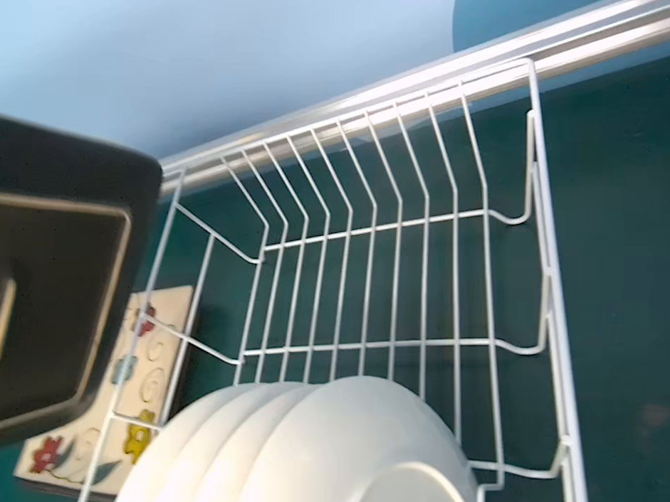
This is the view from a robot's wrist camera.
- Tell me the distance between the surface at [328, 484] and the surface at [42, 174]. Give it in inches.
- I'd say 8.4 in.
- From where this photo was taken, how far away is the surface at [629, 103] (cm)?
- It's 43.4 cm away.
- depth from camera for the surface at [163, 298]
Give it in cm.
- 54.8 cm or so.
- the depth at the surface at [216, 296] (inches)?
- Around 20.9 in.
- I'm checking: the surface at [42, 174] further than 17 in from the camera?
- No.
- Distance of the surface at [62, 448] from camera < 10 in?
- No.
